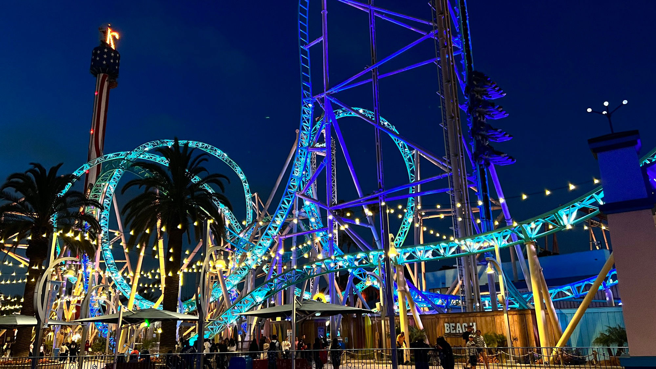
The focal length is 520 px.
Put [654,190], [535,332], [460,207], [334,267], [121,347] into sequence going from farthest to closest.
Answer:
[121,347], [334,267], [460,207], [535,332], [654,190]

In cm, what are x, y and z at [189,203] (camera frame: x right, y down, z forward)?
(-586, 81, 2202)

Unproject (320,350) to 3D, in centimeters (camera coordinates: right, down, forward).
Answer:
(-18, 413, 1297)

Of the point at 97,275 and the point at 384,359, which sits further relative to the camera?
the point at 97,275

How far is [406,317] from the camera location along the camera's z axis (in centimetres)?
2028

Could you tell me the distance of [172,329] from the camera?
2006cm

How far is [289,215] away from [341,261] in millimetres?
12023

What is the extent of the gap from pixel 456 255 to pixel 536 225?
3.37 metres

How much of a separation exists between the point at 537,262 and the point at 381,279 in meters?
5.41

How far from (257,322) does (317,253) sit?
5.52 meters

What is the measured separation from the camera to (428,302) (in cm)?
2931

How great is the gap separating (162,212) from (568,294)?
2341cm

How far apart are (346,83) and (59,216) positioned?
14.5m

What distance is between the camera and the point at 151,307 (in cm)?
3647

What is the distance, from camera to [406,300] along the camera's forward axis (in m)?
24.6

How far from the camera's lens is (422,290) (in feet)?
129

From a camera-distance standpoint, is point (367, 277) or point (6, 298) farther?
point (6, 298)

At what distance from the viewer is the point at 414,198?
3362 cm

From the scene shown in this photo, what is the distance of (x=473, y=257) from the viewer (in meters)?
21.2

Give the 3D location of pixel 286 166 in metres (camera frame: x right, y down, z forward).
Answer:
(-2.60, -1.10, 32.31)

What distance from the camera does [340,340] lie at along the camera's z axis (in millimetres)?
23594

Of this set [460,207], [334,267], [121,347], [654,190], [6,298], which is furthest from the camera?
[6,298]

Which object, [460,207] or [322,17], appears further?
[322,17]
